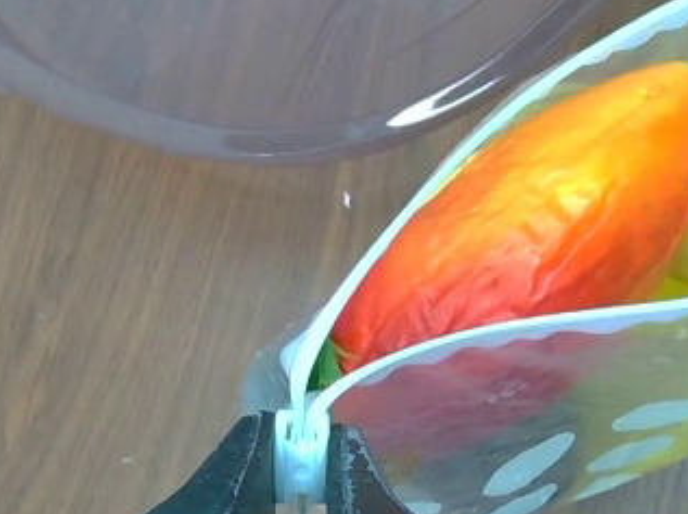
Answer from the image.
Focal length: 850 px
**Question:** Please compare point column 150, row 499 and point column 517, row 358 and say which is nearer to the camera.
[A] point column 517, row 358 [B] point column 150, row 499
**Answer:** [A] point column 517, row 358

**Question:** Range to point column 634, row 94?
[A] 80 cm [B] 18 cm [C] 38 cm
**Answer:** [B] 18 cm

**Question:** How far away does point column 281, row 324 sit from the point where this was shot?
[A] 26 cm [B] 69 cm [C] 43 cm [D] 112 cm
**Answer:** [C] 43 cm

**Question:** Estimate the distance between the camera and point column 361, row 94.
[A] 73 cm [B] 44 cm
**Answer:** [B] 44 cm

**Question:** How far into the scene is point column 454, row 465, counting from the camera?
[A] 20 cm [B] 41 cm
**Answer:** [A] 20 cm

